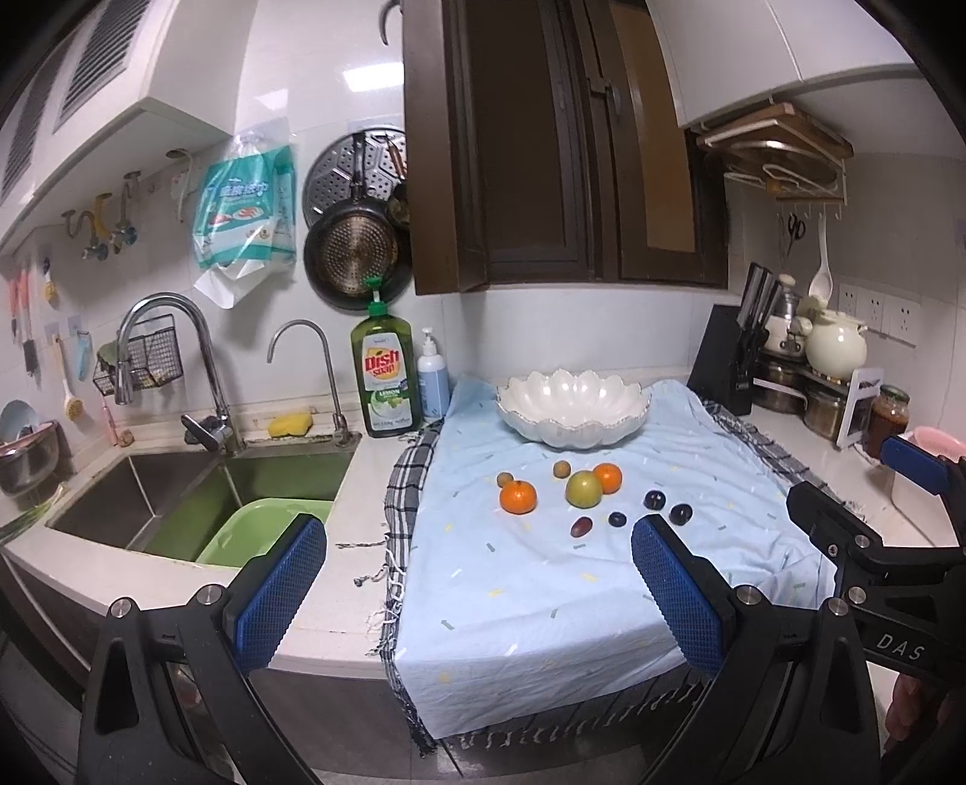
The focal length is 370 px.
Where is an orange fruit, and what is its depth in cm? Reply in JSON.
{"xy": [518, 497], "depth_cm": 45.0}
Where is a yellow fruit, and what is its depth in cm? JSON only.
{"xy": [585, 491], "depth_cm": 44.7}
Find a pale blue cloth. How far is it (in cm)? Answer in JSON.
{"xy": [521, 617], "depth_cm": 30.2}
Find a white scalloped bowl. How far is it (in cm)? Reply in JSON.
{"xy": [561, 410], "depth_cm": 74.0}
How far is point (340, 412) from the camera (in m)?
0.696
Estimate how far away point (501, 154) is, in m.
0.746
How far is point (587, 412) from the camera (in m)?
0.724
